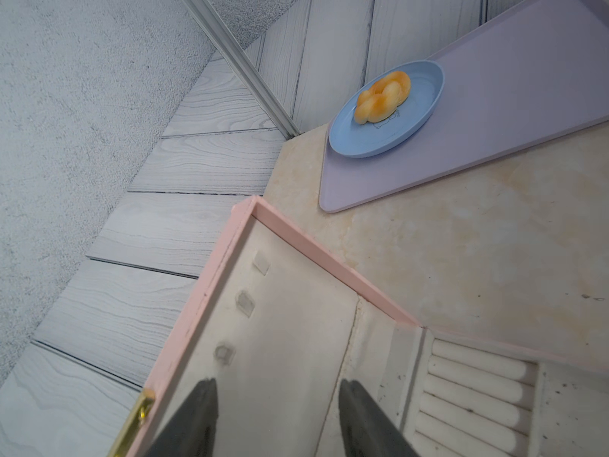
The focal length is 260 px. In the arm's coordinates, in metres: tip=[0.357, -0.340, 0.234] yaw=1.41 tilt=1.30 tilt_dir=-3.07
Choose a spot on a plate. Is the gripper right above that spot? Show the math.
Plate: pixel (421, 114)
Spot straight below the gripper: (426, 445)
Error right in the image ≈ 0.146 m
Error up in the image ≈ 0.370 m
Image right, in the arm's axes = (cos(yaw), sin(yaw)) = (cos(1.41), sin(1.41)) = (0.160, 0.987)
Image up, in the arm's axes = (-sin(yaw), cos(yaw)) = (-0.987, 0.160)
Move = error right × image right + error up × image up = 0.146 × (0.160, 0.987) + 0.370 × (-0.987, 0.160) = (-0.342, 0.203) m
Goal = tip + move = (0.357, -0.340) + (-0.342, 0.203) = (0.015, -0.137) m
Distance to move = √((-0.342)² + 0.203²) = 0.398 m
Lined up (within 0.02 m)? 0.398 ≥ 0.02, so no
